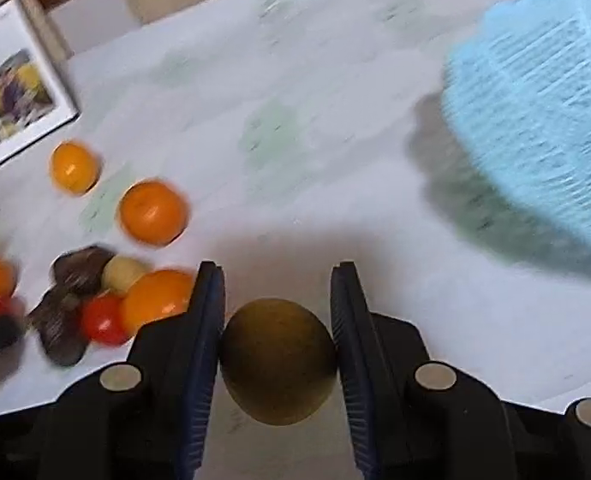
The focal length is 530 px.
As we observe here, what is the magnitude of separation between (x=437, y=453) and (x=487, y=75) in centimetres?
20.5

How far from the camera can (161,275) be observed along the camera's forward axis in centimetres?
23.7

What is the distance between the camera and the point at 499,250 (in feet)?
0.706

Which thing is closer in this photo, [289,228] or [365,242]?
[365,242]

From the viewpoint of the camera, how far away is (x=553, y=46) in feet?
0.807

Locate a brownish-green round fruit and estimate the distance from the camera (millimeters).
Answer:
[277, 362], 104 millimeters

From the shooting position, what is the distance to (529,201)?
6.81 inches

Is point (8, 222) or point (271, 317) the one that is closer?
point (271, 317)

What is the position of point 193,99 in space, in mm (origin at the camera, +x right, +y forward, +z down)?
(-84, 415, -114)

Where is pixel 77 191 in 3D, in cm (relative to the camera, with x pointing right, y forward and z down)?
(-16.3, 37.1, -3.3)

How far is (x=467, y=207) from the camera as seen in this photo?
0.239 meters

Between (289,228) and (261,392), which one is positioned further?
(289,228)

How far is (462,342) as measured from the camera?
19.4 centimetres

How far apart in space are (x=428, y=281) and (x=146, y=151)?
0.252 meters

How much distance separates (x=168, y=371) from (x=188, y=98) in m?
0.370

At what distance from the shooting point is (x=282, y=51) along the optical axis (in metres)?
0.419

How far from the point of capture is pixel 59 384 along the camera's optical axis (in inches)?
9.81

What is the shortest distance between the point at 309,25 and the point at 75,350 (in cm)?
33.7
